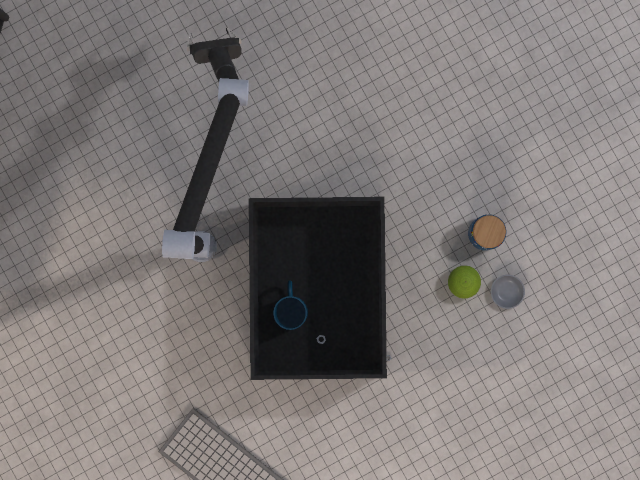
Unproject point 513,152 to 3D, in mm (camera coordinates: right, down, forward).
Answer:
(453, -205, 3849)

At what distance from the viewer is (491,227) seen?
12.243ft

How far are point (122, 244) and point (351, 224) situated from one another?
1.765ft

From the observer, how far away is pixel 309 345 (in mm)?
3836

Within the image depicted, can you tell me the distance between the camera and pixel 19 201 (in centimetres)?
385.5

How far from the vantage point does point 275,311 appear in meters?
3.766

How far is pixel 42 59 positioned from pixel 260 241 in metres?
0.668

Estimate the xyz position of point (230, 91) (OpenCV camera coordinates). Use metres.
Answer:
(-0.187, -0.310, 3.437)

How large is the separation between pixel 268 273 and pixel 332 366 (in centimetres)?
26.3

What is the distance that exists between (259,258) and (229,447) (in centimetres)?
44.4

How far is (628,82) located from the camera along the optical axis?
385.2 centimetres

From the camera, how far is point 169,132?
151.87 inches

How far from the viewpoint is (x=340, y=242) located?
3843 millimetres

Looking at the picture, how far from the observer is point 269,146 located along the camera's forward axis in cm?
385.4
